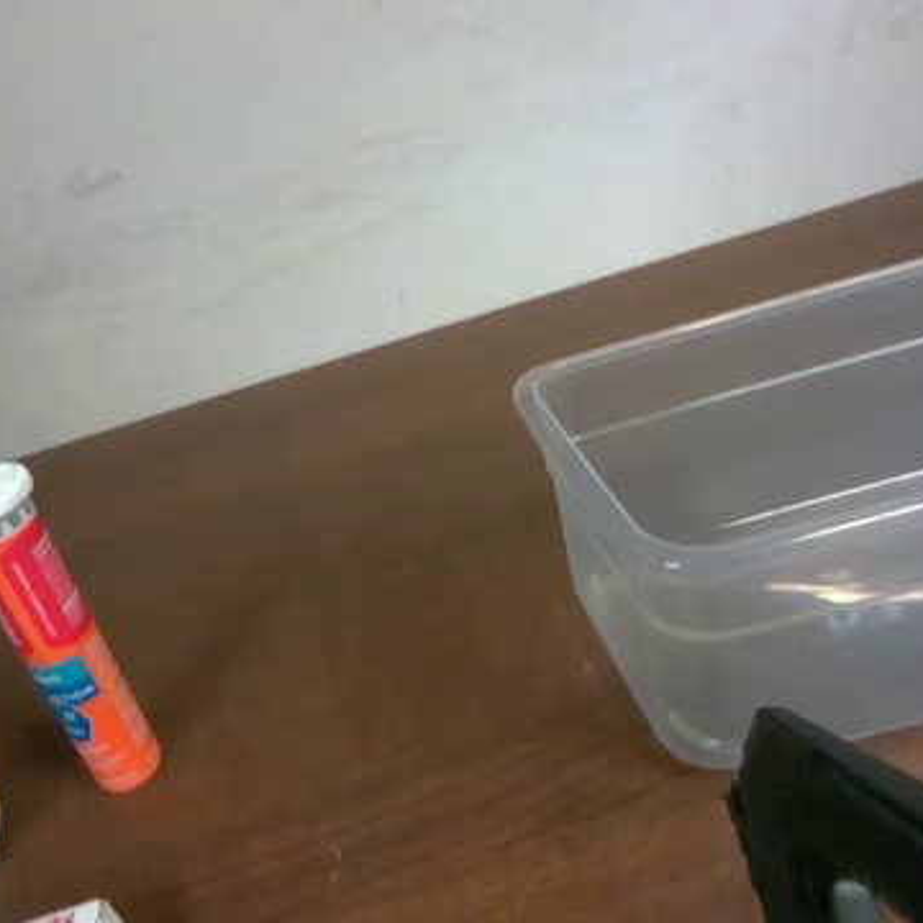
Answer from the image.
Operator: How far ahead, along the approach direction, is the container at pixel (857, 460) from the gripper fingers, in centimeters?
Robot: Around 24.4 centimeters forward.
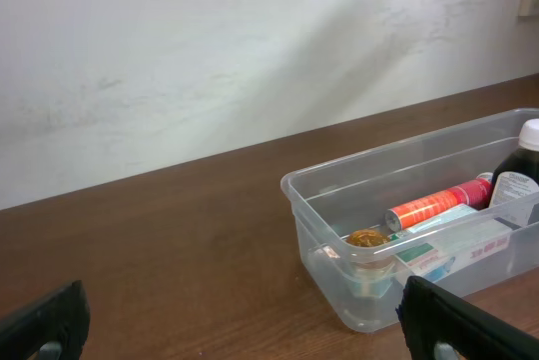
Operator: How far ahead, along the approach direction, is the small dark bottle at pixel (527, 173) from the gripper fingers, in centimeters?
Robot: Around 21.1 centimeters forward.
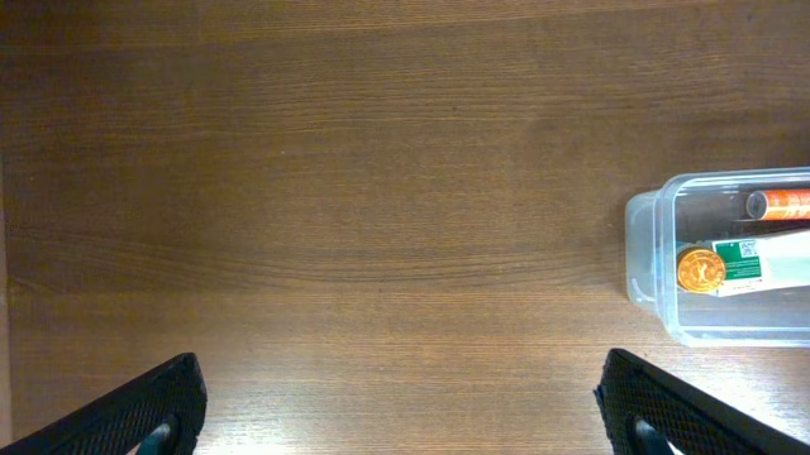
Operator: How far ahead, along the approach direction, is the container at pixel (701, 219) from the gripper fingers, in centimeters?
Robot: Around 29.6 centimeters forward.
